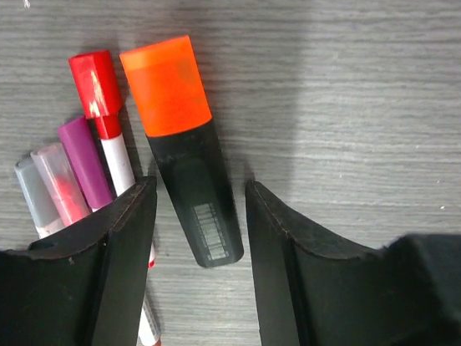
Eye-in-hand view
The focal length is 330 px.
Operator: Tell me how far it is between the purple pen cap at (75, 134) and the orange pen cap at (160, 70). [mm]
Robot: 48 millimetres
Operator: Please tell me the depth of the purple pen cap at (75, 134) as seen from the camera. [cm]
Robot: 13.2 centimetres
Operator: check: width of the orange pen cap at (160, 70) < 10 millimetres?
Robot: no
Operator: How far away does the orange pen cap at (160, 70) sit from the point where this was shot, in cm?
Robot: 11.2 centimetres
